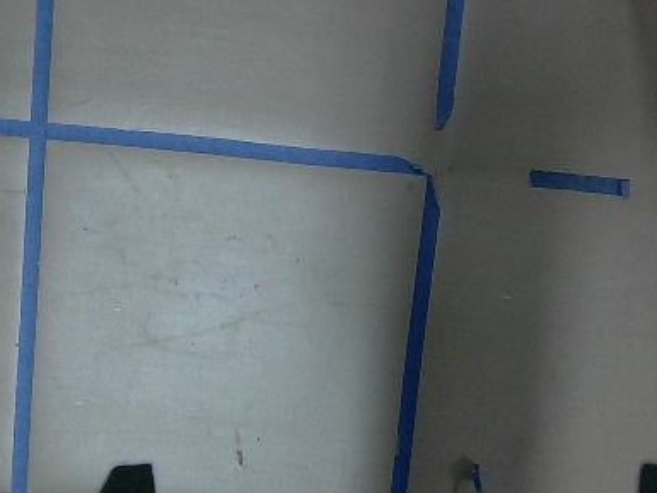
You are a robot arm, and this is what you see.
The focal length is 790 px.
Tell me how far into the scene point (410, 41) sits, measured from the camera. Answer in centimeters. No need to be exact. 46 centimeters.
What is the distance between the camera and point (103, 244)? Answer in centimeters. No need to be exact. 48 centimeters.
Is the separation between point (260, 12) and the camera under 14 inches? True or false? False.
